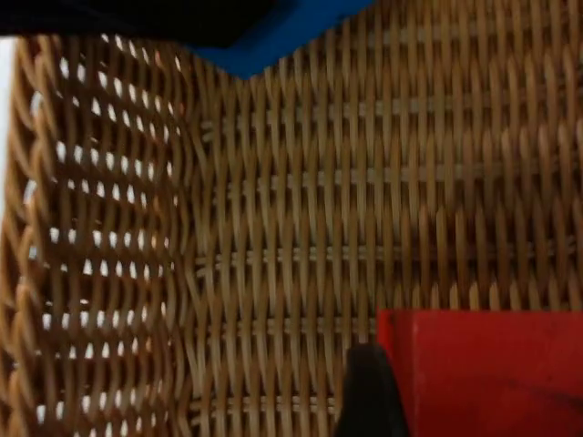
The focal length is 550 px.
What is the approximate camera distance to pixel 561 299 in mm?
161

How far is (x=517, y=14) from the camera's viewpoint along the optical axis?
17.7 centimetres

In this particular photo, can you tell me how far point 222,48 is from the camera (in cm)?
12.4

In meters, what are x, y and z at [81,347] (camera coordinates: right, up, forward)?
(-0.056, -0.031, 0.151)

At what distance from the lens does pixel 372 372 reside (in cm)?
10.2

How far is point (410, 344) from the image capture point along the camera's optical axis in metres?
0.09

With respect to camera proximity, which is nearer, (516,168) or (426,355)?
(426,355)

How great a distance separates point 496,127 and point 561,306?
0.188 feet

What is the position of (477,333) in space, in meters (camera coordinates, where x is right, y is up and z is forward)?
(0.031, -0.016, 0.091)

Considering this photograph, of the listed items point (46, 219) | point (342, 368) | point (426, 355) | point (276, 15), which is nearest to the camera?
point (426, 355)

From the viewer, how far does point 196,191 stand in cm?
19.2

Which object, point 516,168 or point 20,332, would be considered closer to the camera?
point 20,332

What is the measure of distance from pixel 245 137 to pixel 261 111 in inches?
0.42

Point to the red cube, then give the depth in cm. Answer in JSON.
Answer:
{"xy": [483, 369], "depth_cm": 9.0}

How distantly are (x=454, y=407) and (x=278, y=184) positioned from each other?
0.11 m

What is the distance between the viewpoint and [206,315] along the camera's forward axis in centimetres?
18.5

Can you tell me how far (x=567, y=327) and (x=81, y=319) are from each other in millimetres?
119

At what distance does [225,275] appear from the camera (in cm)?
18.4
